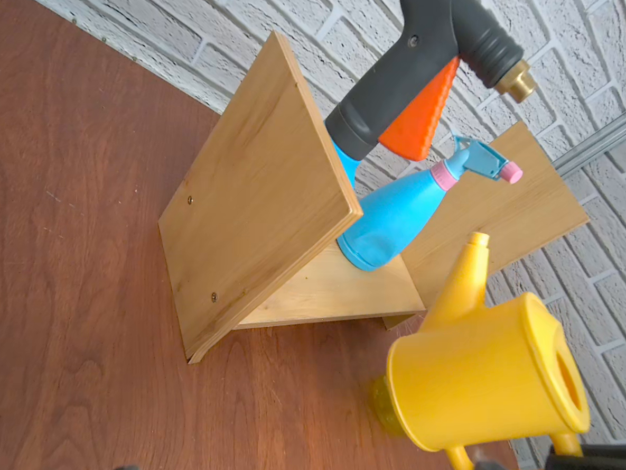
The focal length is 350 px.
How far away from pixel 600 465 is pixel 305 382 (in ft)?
0.877

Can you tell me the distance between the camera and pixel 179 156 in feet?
1.500

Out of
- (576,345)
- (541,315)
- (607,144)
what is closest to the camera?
(541,315)

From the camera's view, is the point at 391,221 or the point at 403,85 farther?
the point at 391,221

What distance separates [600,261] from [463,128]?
0.367m

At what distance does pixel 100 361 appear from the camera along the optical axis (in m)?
0.273

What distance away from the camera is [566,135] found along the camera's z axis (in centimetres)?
75.3

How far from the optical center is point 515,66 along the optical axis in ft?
0.743

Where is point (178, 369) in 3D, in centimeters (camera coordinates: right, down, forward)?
(-12.2, 11.5, 31.1)

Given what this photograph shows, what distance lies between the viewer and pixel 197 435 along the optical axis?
0.290 meters

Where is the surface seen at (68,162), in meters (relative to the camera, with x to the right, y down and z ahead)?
(-0.237, -0.064, 0.352)

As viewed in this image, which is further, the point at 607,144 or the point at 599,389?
the point at 607,144

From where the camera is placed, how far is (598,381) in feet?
2.107

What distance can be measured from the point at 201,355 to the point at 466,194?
0.419 m

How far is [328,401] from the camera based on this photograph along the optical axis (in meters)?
0.407

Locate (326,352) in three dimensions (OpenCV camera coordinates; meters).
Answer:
(0.017, 0.143, 0.446)

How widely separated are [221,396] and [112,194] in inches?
8.65

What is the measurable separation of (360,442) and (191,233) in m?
0.298

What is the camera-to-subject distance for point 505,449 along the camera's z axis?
2.033 ft

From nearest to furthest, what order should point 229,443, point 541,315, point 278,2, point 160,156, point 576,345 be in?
point 541,315
point 229,443
point 160,156
point 278,2
point 576,345

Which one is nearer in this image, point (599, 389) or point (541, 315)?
point (541, 315)

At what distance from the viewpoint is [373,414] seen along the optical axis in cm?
44.3
